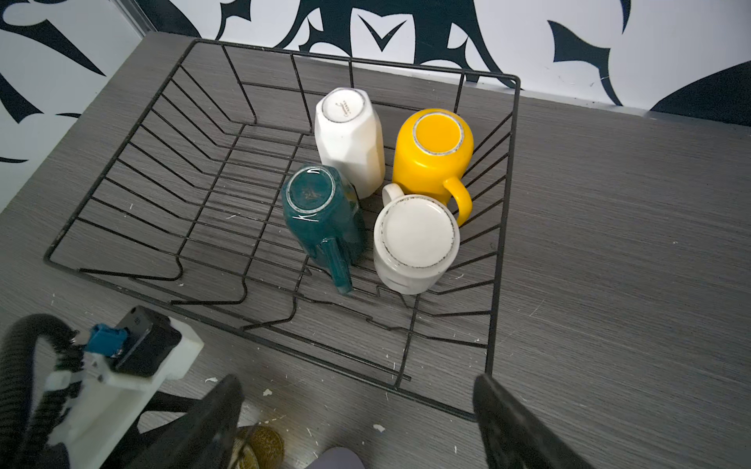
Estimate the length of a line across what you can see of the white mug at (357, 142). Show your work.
True size ≈ 7.4 cm
Edges: (317, 146), (382, 140)
Size in the image = √((382 - 317)² + (146 - 140)²) = 65 px
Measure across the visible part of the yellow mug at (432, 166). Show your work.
True size ≈ 7.6 cm
Edges: (393, 166), (466, 167)
Size in the image = √((466 - 393)² + (167 - 166)²) = 73 px
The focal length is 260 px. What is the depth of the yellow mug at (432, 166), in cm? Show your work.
Distance = focal length · true size / size in the image = 260 · 7.6 / 73 = 27.1 cm
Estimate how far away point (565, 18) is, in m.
0.365
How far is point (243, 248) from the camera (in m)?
0.386
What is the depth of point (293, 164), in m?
0.429
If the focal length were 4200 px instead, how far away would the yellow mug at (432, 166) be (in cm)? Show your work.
Distance = focal length · true size / size in the image = 4200 · 7.6 / 73 = 437.3 cm
